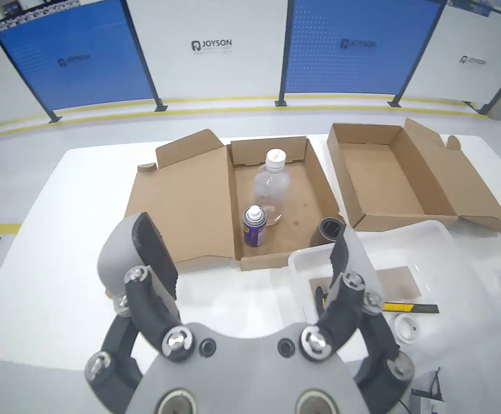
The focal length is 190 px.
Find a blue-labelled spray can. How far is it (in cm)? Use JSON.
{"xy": [256, 229], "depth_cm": 33.8}
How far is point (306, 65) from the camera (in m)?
1.971
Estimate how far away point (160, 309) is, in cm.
7.4
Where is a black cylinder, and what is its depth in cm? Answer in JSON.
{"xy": [327, 230], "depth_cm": 35.4}
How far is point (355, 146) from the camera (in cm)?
57.5
